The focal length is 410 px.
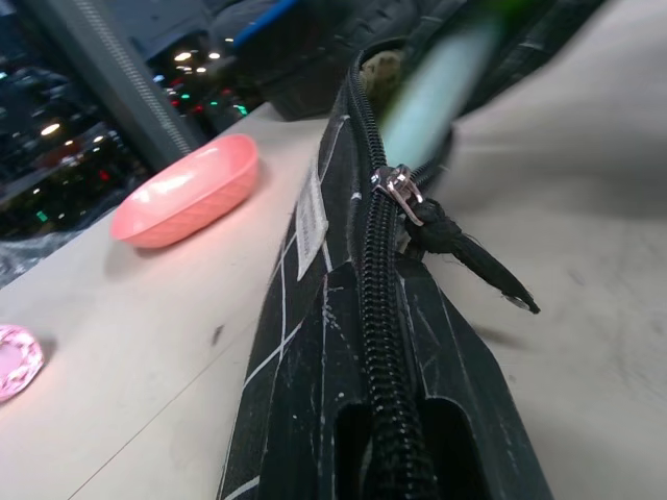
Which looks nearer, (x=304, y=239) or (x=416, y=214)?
(x=416, y=214)

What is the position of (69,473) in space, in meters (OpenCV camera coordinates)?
(-0.124, 0.106, 0.194)

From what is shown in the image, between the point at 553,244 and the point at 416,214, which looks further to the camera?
the point at 553,244

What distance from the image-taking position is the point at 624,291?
139 millimetres

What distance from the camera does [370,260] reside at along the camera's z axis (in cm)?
7.6

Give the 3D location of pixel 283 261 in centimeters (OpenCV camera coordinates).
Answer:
(-1.6, 0.4, 14.7)

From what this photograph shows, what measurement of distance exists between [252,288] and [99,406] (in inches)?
4.14

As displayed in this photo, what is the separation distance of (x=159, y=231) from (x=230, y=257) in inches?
3.28

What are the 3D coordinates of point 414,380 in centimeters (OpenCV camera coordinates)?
(1.2, 1.9, 6.1)

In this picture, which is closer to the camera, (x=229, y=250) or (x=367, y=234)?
(x=367, y=234)

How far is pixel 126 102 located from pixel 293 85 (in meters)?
0.384

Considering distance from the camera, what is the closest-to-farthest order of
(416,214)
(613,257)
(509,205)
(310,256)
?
(416,214), (310,256), (613,257), (509,205)

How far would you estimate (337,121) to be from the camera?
0.135m

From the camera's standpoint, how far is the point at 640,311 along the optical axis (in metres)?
0.131

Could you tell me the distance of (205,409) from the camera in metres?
0.189

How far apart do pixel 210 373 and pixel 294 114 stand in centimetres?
37.2

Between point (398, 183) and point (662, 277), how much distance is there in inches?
4.33

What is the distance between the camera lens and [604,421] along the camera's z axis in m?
0.113

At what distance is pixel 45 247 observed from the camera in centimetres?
71.2

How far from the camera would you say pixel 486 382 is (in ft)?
0.198

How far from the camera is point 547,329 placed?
0.141 m

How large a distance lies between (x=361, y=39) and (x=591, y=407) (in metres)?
0.354

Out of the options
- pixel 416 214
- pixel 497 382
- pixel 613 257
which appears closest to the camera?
pixel 497 382
